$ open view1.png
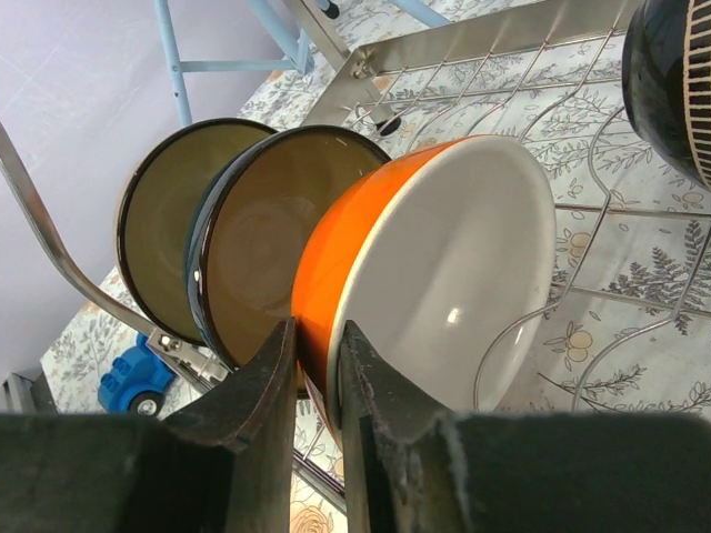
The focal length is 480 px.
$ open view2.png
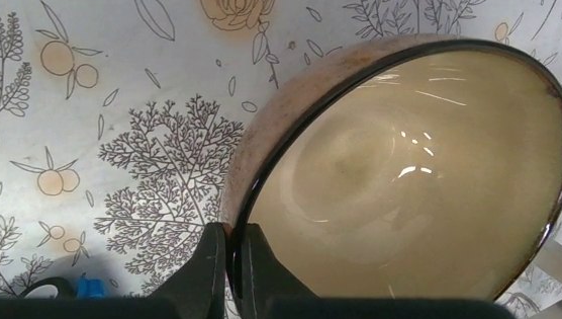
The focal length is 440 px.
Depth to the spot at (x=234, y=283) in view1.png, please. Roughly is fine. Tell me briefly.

Approximately 0.19m.

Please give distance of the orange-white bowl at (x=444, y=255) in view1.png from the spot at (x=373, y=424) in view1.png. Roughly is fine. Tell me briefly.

I get 0.12m.

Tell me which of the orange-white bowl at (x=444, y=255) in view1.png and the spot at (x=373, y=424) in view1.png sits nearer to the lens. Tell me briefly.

The spot at (x=373, y=424) in view1.png is nearer the lens.

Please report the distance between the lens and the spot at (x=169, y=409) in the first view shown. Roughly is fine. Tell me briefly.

Approximately 0.38m.

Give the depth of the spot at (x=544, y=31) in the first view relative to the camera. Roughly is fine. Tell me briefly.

Estimated at 0.31m.

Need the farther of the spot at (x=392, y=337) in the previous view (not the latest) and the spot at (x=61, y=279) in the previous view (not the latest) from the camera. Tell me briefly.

My answer is the spot at (x=61, y=279) in the previous view (not the latest).

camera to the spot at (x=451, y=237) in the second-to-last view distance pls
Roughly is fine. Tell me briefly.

Its depth is about 0.17m.

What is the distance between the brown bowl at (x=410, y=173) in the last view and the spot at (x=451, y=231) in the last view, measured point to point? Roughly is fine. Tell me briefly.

About 0.03m.

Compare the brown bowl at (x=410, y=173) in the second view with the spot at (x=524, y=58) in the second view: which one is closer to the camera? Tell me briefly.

Looks like the spot at (x=524, y=58) in the second view.

